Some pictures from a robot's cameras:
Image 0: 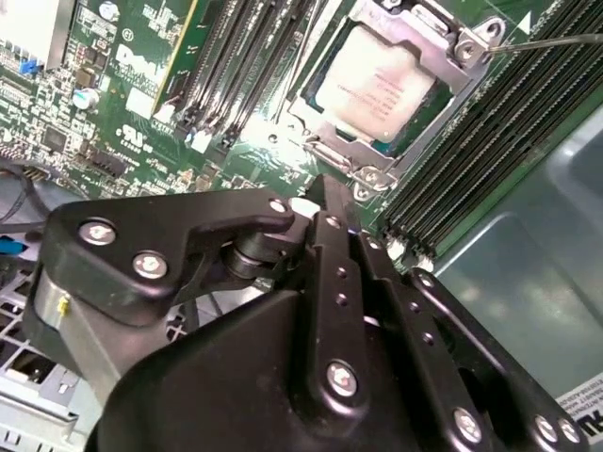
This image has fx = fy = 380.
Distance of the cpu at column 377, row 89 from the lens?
0.167 m
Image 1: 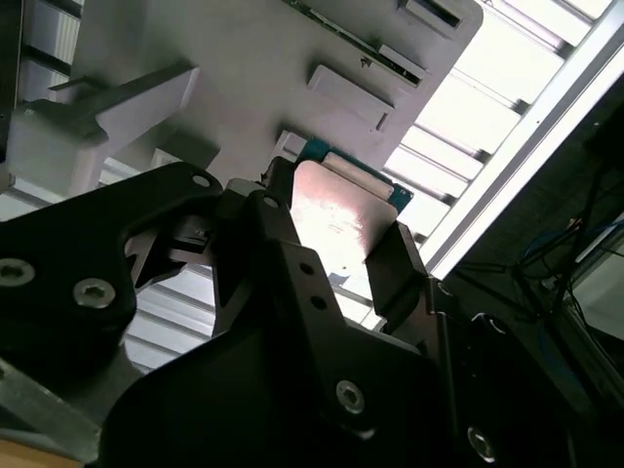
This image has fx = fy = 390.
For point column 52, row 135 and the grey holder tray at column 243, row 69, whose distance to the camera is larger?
the grey holder tray at column 243, row 69
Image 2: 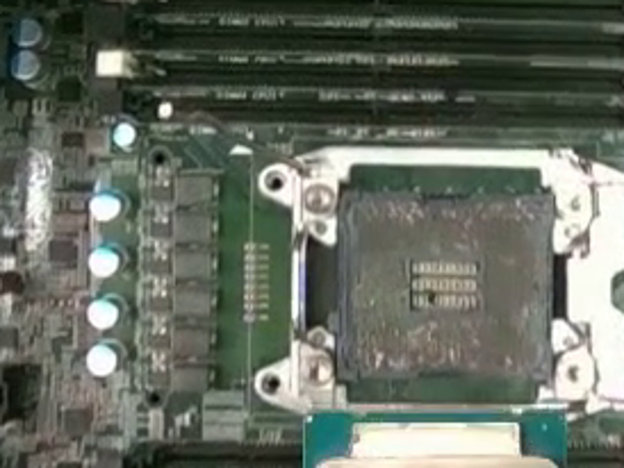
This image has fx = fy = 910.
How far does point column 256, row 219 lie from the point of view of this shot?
0.251 m
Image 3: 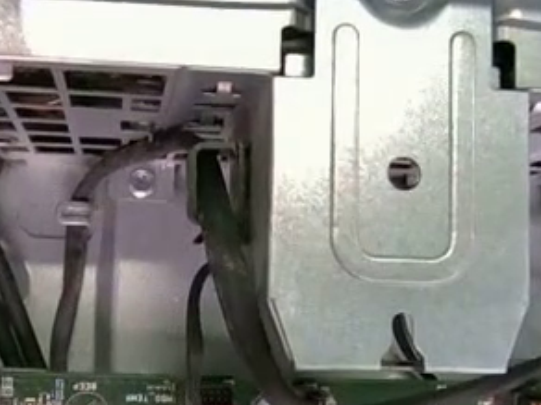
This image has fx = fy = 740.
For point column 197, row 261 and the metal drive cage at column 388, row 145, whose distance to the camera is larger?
point column 197, row 261
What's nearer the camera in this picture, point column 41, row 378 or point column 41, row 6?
point column 41, row 6
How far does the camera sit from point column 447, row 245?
0.136 m
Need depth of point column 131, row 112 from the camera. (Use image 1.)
0.181 m
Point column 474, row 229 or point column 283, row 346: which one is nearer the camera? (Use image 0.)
point column 283, row 346
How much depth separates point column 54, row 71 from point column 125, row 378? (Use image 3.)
0.066 m
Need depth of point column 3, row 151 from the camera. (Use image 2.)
0.255 m
